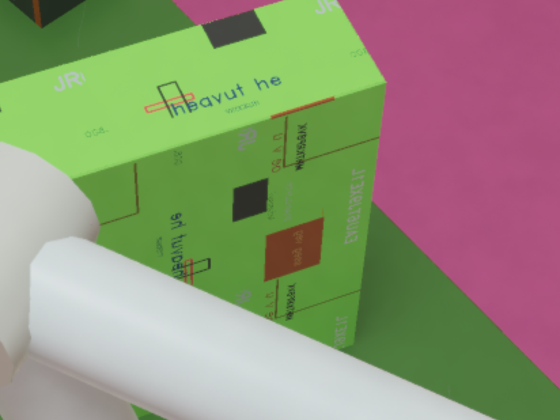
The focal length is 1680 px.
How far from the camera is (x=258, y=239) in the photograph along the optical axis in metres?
0.793

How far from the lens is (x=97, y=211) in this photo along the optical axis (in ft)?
2.380

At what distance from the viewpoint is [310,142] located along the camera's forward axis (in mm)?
750

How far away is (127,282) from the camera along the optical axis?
52.0 cm

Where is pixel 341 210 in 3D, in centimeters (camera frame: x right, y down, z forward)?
(2.9, 0.0, 80.2)

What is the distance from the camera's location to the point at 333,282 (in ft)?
2.790

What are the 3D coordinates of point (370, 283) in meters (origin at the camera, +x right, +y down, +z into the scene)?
(0.050, 0.041, 0.934)

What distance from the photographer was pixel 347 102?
0.738 meters

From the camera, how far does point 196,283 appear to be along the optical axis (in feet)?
2.627

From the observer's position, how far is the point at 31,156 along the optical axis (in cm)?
52.9

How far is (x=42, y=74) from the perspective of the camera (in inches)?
28.92

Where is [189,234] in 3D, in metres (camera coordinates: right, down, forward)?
(-0.041, 0.011, 0.767)
